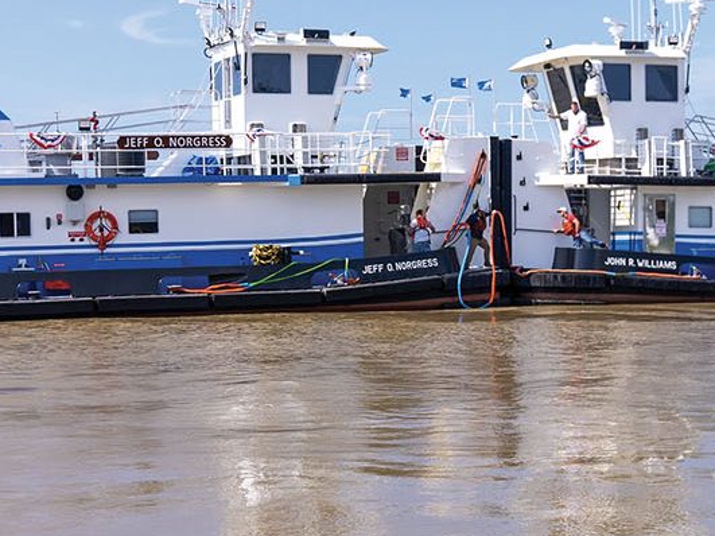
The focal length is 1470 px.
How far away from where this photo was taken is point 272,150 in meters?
28.5

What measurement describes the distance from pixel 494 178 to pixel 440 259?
2.23 meters

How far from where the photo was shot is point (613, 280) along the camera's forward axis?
1109 inches

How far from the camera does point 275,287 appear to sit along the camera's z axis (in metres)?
27.7

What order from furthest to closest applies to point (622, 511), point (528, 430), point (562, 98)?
point (562, 98)
point (528, 430)
point (622, 511)

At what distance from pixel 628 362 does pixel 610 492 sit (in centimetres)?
864

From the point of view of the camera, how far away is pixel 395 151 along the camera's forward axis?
94.8 ft

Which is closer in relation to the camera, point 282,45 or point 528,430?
point 528,430

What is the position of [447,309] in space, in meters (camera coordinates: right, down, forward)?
(1.73, 0.78, 28.11)

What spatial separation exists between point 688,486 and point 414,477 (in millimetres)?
2017

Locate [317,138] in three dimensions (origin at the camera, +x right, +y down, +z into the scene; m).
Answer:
(-0.80, -2.58, 29.10)

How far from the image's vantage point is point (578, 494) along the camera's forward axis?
10.4 metres

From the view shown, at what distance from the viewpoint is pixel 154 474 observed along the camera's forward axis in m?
11.3

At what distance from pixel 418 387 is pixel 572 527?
7300 mm

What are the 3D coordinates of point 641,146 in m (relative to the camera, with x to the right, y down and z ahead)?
(5.95, -2.55, 30.41)

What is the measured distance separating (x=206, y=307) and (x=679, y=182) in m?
9.92

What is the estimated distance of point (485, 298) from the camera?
28.1 m

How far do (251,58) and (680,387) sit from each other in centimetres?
1514

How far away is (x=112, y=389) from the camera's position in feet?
54.5

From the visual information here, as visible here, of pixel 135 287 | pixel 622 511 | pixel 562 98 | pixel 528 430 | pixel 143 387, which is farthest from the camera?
pixel 562 98

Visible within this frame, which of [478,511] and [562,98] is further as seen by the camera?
[562,98]

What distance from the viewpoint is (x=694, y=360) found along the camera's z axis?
19.1m

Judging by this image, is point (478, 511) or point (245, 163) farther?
point (245, 163)
